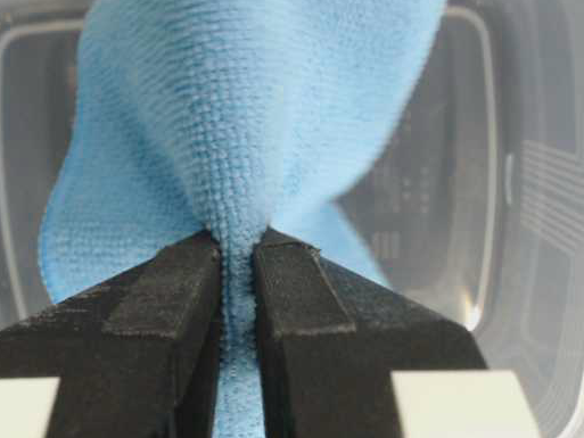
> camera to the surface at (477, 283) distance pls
10.2 inches
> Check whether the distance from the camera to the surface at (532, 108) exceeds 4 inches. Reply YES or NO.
YES
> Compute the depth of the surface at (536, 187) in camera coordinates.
9.6 inches
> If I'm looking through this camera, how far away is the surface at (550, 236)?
9.5 inches
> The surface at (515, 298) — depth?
10.2 inches
